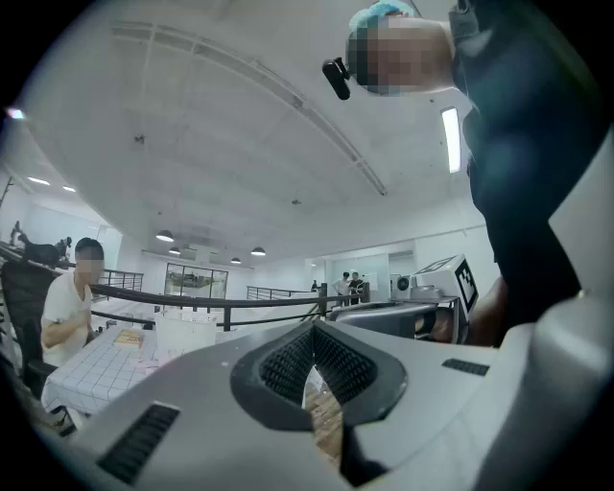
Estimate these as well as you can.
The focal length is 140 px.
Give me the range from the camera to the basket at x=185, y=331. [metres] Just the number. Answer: 0.72
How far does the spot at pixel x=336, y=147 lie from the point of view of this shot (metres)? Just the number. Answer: 2.12
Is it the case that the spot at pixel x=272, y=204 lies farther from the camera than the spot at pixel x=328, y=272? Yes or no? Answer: no
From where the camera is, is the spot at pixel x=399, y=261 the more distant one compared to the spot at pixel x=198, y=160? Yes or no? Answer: yes
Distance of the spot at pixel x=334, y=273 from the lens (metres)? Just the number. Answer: 5.87
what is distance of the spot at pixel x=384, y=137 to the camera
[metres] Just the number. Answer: 1.92
